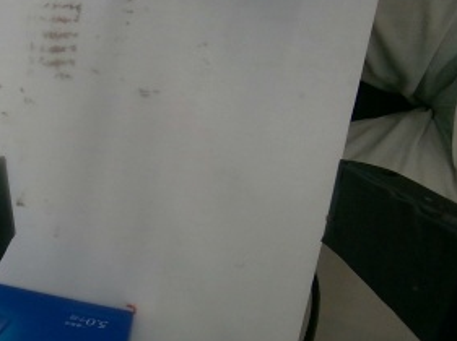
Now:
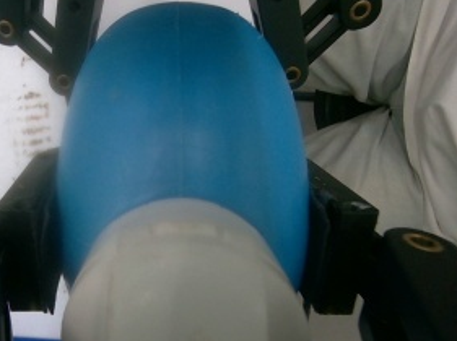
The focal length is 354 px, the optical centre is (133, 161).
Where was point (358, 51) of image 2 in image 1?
[423, 33]
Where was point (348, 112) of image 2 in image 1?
[383, 110]
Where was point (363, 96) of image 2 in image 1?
[410, 90]
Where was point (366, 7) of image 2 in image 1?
moved
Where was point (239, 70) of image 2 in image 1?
moved
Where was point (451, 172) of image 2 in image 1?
out of view
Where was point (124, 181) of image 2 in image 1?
out of view
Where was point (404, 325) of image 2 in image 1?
on the gripper
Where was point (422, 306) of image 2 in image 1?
on the gripper
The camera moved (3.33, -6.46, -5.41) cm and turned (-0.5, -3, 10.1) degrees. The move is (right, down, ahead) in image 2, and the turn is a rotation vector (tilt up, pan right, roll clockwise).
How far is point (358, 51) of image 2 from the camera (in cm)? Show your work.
Same point in image 1: (423, 33)
Lens distortion: small
Corrected for the turn = (423, 33) rotated by (0.5, 3, -10.1) degrees = (427, -29)
Disparity in y = -29 - 51 = -80 px
Pixels from centre = -29 - 161 = -190 px
Depth = (focal length · move down - pixels from centre · move ahead) / disparity = (354 · (-6.46) - (-190) · (-5.41)) / (-80) = (-2286.84 - 1027.9) / (-80) = -3314.74 / (-80) = 41.4 cm
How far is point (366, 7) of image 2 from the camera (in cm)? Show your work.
Same point in image 1: it moved, so can't triangulate
Depth by eye ≈ 9.1 cm
